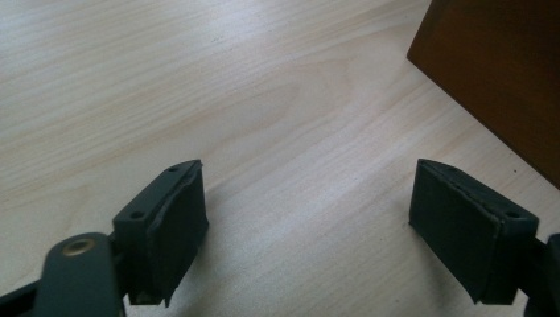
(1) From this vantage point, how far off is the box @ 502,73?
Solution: 0.108 metres
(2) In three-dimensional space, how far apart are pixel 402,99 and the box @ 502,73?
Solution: 0.038 metres
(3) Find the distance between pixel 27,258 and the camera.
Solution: 0.099 metres
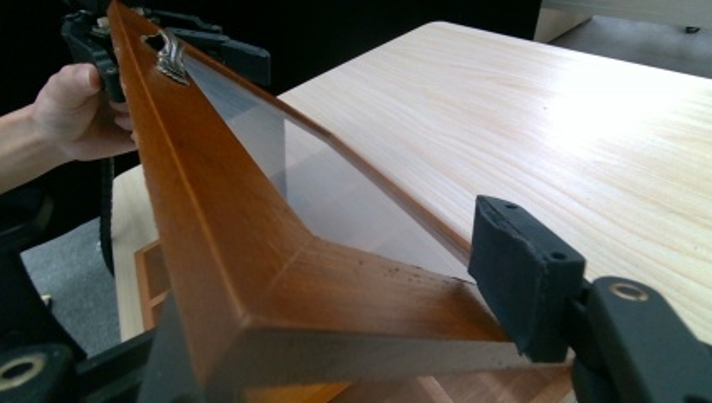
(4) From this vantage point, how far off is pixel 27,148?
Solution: 0.319 metres
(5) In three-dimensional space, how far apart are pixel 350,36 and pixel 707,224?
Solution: 0.921 metres
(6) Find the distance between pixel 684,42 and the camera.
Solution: 1.564 metres
